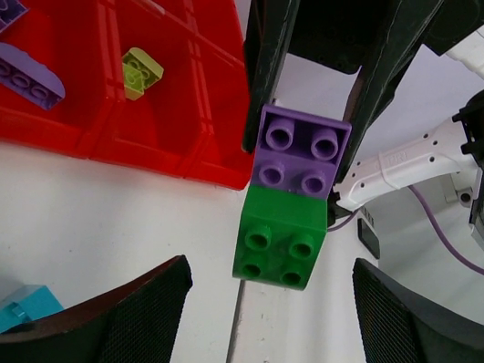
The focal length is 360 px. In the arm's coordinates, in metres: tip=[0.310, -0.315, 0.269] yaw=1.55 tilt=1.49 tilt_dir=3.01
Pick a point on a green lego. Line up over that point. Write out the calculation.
Green lego: pixel (283, 223)
Spot straight below the gripper: (10, 339)
Error right in the picture: about -0.021 m (as if seen from straight overhead; perspective puts the point's pixel right of the landing spot)
Error up in the picture: about 0.002 m
Picture right, in the arm's axes = (cos(yaw), sin(yaw)) = (cos(1.55), sin(1.55)) = (0.021, 1.000)
Picture up, in the arm's axes = (-sin(yaw), cos(yaw)) = (-1.000, 0.021)
Move = error right * picture right + error up * picture up = -0.021 * (0.021, 1.000) + 0.002 * (-1.000, 0.021) = (-0.002, -0.021) m
Goal = tip + move = (0.310, -0.315) + (-0.002, -0.021) = (0.308, -0.336) m
Length of the move = sqrt((-0.002)^2 + (-0.021)^2) = 0.021 m
Already lined up (within 0.02 m)? 0.021 >= 0.02, so no
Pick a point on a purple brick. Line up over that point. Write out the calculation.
Purple brick: pixel (299, 146)
Spot straight below the gripper: (10, 339)
Error right in the picture: about -0.027 m (as if seen from straight overhead; perspective puts the point's pixel right of the landing spot)
Error up in the picture: about 0.027 m
Picture right, in the arm's axes = (cos(yaw), sin(yaw)) = (cos(1.55), sin(1.55)) = (0.021, 1.000)
Picture up, in the arm's axes = (-sin(yaw), cos(yaw)) = (-1.000, 0.021)
Move = error right * picture right + error up * picture up = -0.027 * (0.021, 1.000) + 0.027 * (-1.000, 0.021) = (-0.028, -0.026) m
Goal = tip + move = (0.310, -0.315) + (-0.028, -0.026) = (0.282, -0.341) m
Length of the move = sqrt((-0.028)^2 + (-0.026)^2) = 0.038 m
Already lined up (within 0.02 m)? 0.038 >= 0.02, so no
